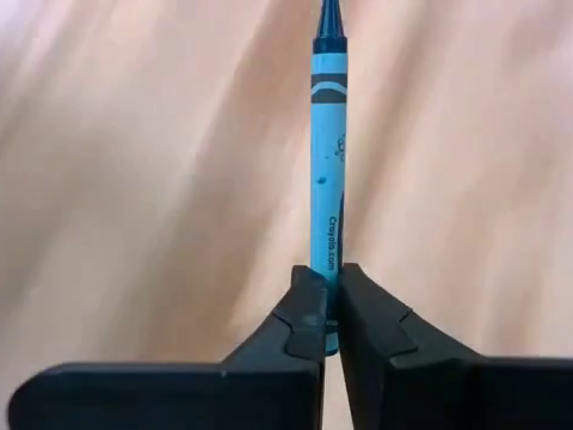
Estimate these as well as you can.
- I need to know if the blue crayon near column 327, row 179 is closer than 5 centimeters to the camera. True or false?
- False
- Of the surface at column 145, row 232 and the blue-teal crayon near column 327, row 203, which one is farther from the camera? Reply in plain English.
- Between the blue-teal crayon near column 327, row 203 and the surface at column 145, row 232, the one lying at greater depth is the surface at column 145, row 232.
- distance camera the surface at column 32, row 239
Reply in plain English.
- The range from the camera to the surface at column 32, row 239 is 14.8 centimeters.
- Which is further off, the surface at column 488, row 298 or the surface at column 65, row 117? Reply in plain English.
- Between the surface at column 488, row 298 and the surface at column 65, row 117, the one lying at greater depth is the surface at column 488, row 298.
